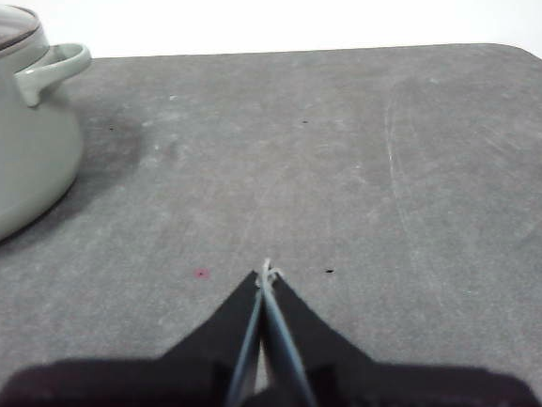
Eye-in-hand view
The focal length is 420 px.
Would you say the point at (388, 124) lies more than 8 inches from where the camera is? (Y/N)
Y.
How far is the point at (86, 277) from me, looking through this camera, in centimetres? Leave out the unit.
29.3
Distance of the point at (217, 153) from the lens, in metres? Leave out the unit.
0.433
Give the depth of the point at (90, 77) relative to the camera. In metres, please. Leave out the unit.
0.637
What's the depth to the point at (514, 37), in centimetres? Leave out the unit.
69.2
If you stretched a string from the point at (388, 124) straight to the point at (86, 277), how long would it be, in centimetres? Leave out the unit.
34.5
